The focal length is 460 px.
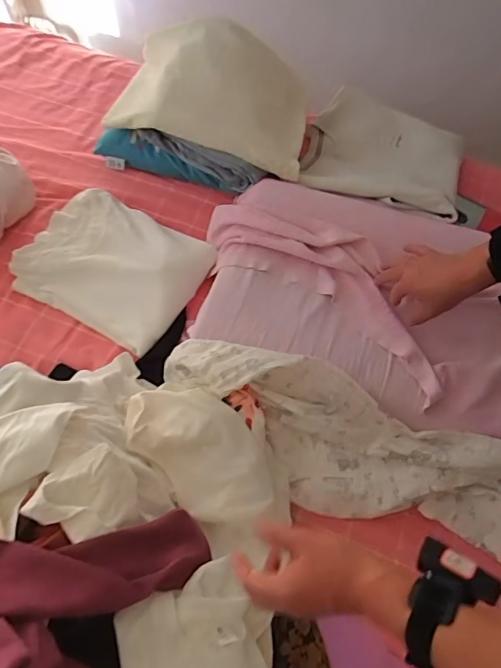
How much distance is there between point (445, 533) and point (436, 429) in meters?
0.17

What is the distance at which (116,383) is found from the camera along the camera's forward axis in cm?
73.6

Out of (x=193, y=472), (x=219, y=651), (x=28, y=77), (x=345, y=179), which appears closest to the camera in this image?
(x=219, y=651)

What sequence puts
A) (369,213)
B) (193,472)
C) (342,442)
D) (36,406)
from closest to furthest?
(36,406) < (193,472) < (342,442) < (369,213)

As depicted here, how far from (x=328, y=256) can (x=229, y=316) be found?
0.20 metres

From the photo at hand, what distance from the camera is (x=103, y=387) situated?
695 millimetres

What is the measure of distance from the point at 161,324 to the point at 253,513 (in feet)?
1.21

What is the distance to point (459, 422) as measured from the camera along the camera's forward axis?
0.68 metres

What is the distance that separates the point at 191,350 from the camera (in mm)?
726

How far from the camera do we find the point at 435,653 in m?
0.35

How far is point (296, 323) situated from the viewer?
0.75m

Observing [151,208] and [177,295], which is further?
[151,208]

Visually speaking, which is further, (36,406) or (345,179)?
(345,179)

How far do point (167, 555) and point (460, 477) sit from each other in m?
0.45

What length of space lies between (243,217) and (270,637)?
651 millimetres

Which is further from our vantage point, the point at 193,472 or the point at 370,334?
the point at 370,334

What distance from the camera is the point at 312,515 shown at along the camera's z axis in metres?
0.72

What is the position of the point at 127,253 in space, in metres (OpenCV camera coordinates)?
(-0.233, -0.154, 0.868)

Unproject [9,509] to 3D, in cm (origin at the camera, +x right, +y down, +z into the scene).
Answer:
(-27.3, 19.9, 51.8)

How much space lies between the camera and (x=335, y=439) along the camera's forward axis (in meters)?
0.72

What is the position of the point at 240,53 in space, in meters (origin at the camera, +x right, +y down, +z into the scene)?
(-0.020, -0.562, 0.917)

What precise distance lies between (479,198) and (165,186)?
688mm

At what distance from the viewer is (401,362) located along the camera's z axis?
723 mm
